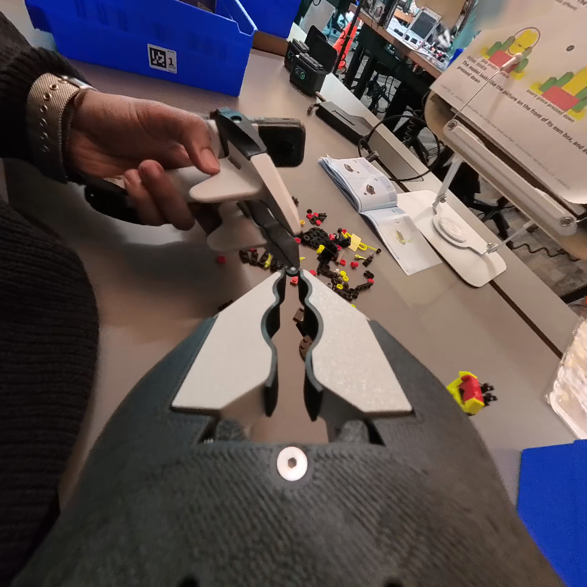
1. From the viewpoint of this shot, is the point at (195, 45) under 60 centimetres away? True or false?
True.
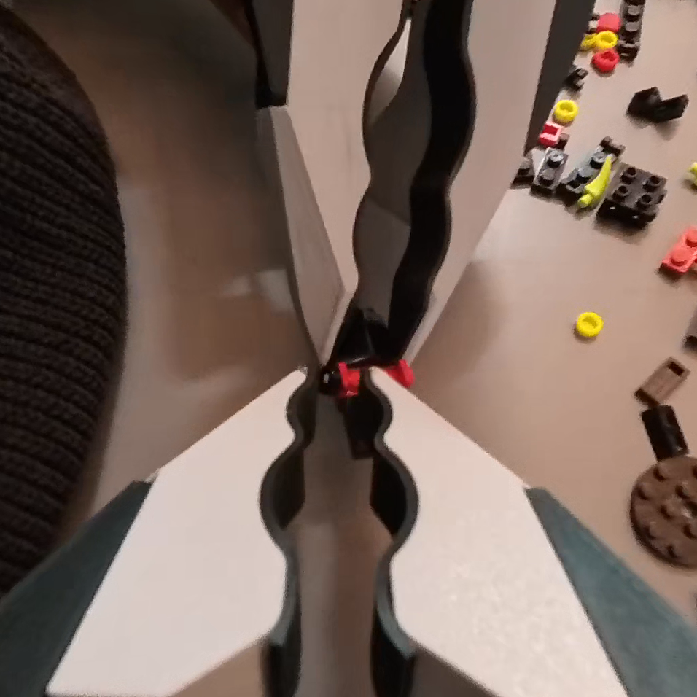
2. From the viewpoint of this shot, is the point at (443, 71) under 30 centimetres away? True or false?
True.
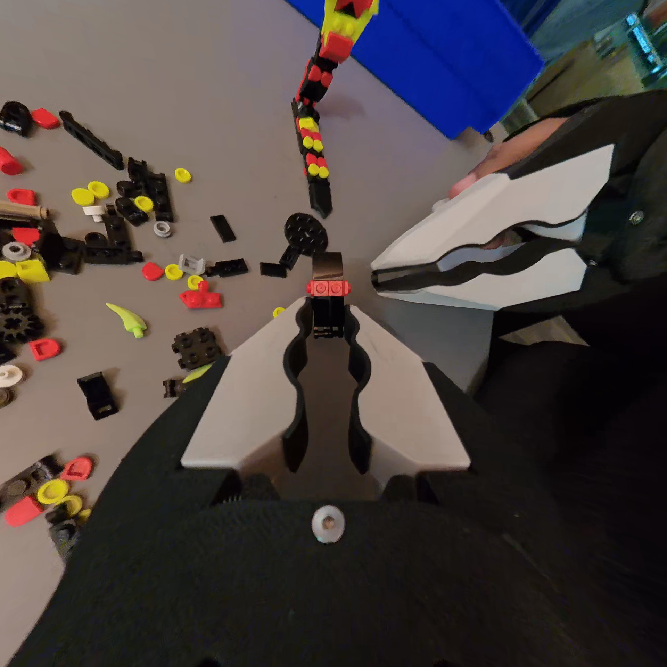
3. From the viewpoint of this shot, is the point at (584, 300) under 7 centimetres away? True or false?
False.
